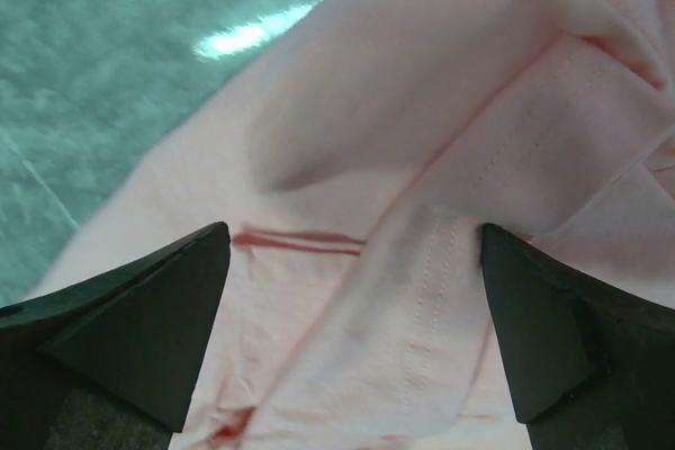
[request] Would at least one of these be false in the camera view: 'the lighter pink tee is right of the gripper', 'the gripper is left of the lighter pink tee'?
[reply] no
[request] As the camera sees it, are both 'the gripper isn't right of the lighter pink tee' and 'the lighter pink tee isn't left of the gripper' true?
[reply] yes
